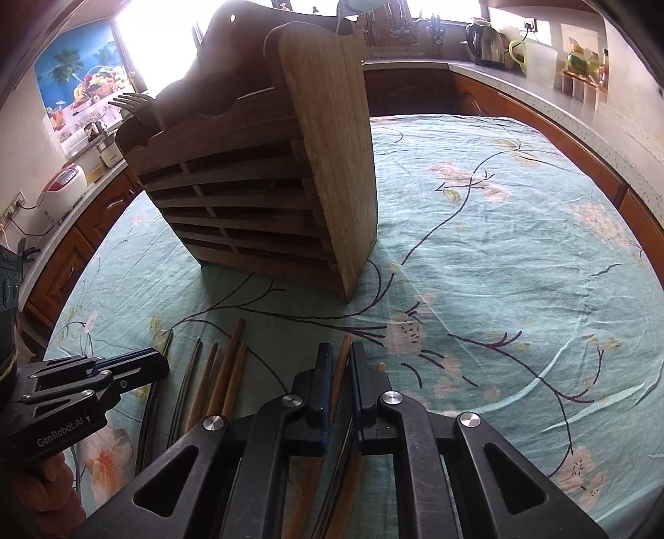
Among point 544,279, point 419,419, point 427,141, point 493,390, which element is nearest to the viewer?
point 419,419

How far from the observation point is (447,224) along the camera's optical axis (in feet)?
0.523

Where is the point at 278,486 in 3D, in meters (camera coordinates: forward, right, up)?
(0.043, -0.013, -0.046)

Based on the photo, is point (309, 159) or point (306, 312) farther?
point (306, 312)

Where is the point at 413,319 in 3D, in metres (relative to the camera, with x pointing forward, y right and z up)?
(0.124, 0.039, -0.018)

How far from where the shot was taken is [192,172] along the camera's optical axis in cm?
9.8

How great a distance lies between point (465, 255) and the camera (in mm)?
141

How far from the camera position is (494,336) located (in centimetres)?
10.8

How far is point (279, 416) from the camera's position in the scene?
65 mm

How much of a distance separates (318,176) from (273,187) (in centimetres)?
2.1

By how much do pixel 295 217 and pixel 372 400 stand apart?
75 millimetres

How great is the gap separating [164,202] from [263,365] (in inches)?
4.70

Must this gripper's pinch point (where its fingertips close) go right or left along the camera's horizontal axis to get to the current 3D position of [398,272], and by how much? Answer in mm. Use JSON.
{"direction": "right", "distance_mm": 34}

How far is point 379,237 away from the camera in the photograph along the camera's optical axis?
0.539 ft

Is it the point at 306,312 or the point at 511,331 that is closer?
the point at 511,331

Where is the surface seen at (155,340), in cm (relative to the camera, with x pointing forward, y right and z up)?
(15.0, -13.4, -4.2)

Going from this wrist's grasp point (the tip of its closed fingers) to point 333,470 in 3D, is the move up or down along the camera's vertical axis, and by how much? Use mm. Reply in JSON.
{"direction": "down", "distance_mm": 43}

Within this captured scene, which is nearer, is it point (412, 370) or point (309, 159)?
point (309, 159)

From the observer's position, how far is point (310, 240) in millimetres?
111

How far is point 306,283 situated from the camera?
0.471 ft

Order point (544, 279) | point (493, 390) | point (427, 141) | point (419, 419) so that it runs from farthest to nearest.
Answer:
point (427, 141) > point (544, 279) > point (493, 390) > point (419, 419)

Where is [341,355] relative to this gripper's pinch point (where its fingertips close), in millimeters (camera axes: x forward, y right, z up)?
(-10, 1, 2)

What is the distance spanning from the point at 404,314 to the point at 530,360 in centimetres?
7.2

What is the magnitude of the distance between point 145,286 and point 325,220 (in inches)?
7.89

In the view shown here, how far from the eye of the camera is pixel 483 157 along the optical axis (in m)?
0.209

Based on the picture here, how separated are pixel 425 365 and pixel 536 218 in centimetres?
14.7

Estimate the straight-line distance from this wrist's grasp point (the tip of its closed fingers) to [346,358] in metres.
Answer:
0.011
